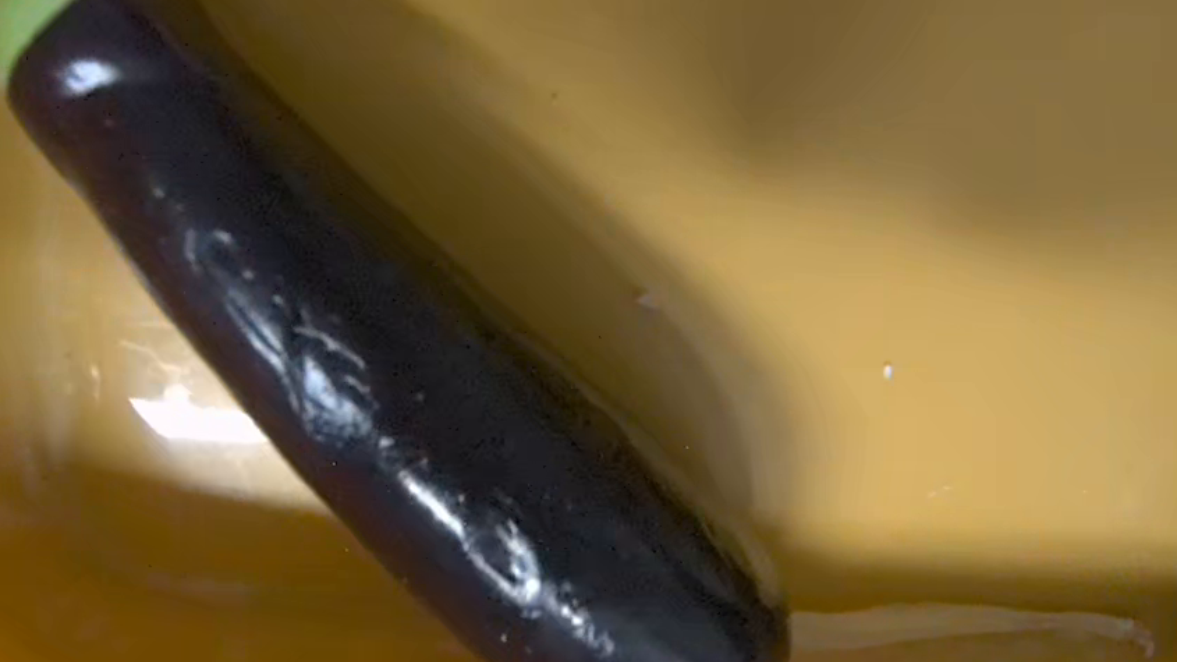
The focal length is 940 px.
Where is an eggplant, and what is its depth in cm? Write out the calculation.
Position in the image: (350, 333)
Opposite edges: (225, 387), (399, 216)
Span in pixels = sqrt((399 - 225)**2 + (387 - 216)**2) = 244 px
True span ~ 3.1 cm
Distance from the camera = focal length * true span / span in pixels = 940 * 3.1 / 244 = 11.9 cm
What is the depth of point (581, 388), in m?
0.140
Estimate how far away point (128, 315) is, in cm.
14.6
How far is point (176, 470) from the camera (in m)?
0.156
